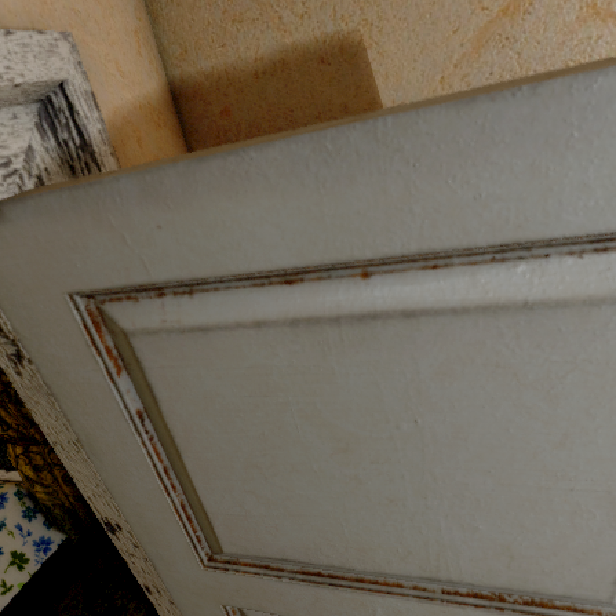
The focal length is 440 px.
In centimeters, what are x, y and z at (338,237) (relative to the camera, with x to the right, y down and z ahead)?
(3, -8, 51)

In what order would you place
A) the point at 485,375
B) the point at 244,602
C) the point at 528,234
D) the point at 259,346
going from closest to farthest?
the point at 528,234
the point at 485,375
the point at 259,346
the point at 244,602

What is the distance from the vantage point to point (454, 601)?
0.81 m

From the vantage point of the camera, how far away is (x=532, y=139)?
0.44m

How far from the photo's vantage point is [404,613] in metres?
0.85

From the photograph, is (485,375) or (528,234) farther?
(485,375)

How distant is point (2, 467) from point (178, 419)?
2.19 meters

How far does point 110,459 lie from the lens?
0.80m

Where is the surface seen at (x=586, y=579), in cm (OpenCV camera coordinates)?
(43, 42, 70)

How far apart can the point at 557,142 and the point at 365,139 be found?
0.55 feet

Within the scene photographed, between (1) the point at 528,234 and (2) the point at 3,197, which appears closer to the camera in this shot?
(1) the point at 528,234

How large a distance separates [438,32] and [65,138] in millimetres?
740

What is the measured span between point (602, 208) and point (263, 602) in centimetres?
98

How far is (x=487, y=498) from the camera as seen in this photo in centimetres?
66

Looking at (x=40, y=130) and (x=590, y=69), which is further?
(x=40, y=130)

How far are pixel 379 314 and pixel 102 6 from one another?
0.82m

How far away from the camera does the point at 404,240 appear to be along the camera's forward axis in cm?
50

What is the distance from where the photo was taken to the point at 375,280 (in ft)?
1.80

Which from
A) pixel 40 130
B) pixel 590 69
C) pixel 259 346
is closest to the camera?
pixel 590 69

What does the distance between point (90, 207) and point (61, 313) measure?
195 mm

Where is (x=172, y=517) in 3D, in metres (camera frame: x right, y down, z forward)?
(-0.28, 0.44, 0.85)

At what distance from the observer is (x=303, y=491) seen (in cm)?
73

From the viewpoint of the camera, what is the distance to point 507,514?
67 cm
